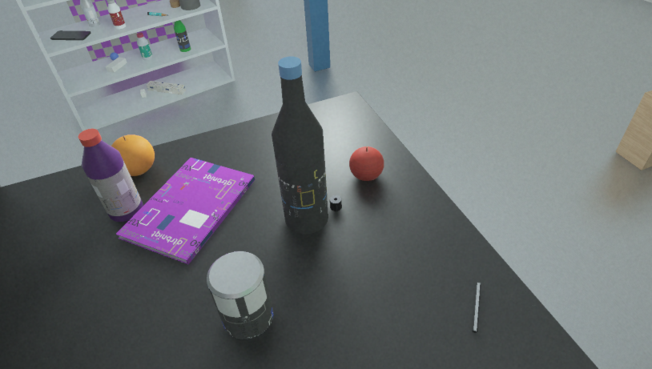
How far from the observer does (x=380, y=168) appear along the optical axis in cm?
84.2

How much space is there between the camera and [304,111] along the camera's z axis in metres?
0.645

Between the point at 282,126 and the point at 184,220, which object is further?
the point at 184,220

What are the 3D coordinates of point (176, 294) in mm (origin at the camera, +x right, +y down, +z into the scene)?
(-228, 168, 711)

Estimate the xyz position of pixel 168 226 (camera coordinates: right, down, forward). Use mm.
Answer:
(-268, 72, 795)

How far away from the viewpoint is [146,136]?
221.6 cm

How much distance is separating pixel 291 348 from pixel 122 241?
0.359 m

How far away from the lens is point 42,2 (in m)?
1.857

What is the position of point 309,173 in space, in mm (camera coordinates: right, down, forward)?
(-25, -17, 694)

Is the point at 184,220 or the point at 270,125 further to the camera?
the point at 270,125

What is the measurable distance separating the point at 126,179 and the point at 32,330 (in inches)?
10.30

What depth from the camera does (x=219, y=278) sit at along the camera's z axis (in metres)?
0.596

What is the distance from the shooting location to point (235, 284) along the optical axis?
0.588 meters

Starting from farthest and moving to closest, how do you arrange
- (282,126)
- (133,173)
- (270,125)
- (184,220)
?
(270,125)
(133,173)
(184,220)
(282,126)

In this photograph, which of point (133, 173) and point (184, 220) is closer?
point (184, 220)

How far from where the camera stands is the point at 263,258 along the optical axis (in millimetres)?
752

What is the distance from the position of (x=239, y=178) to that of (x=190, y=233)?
0.148 metres

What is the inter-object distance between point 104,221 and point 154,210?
3.65 inches

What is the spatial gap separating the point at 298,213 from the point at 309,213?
0.059ft

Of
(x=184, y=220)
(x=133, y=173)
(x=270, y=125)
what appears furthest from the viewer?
(x=270, y=125)

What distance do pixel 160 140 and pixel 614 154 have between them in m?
2.025

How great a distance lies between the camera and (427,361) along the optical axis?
0.617 metres

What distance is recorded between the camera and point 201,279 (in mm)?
729
